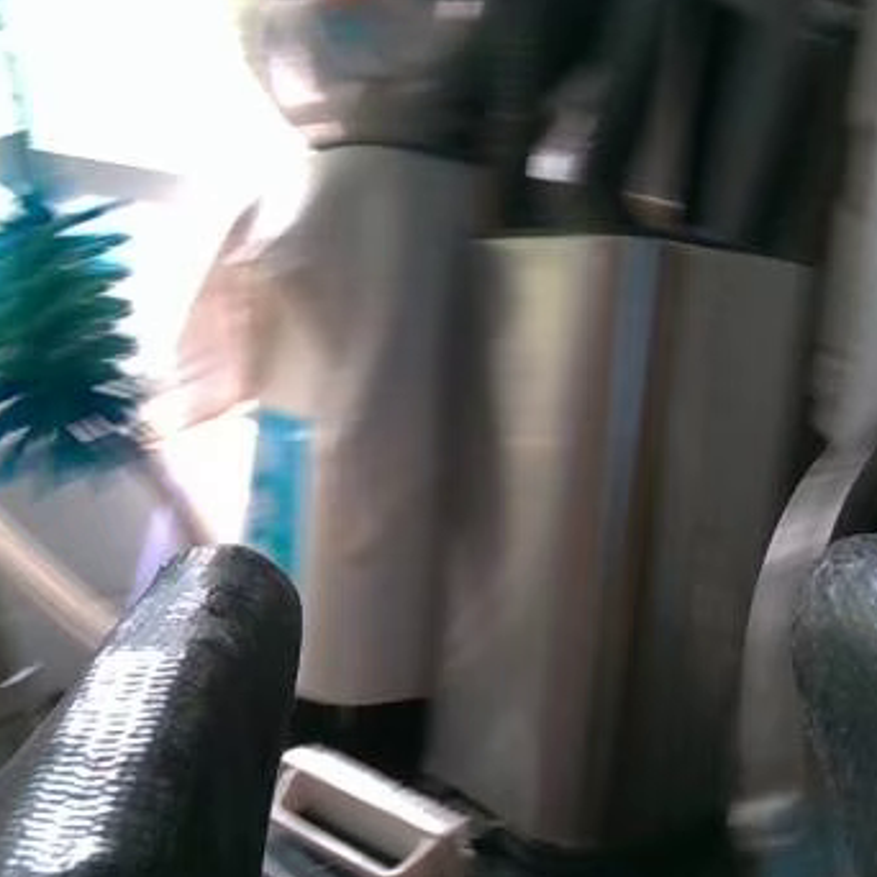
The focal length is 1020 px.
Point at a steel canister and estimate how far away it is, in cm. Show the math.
Location: (606, 519)
Opposite edges: (572, 848), (651, 240)
Apparent span = √((651 - 572)² + (848 - 240)²) = 613 px
Real span ≈ 21.3 cm
Depth = focal length · real span / apparent span = 1020 · 21.3 / 613 = 35.4 cm
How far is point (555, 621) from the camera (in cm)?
35.8
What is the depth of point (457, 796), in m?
0.396
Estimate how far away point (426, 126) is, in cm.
38.9
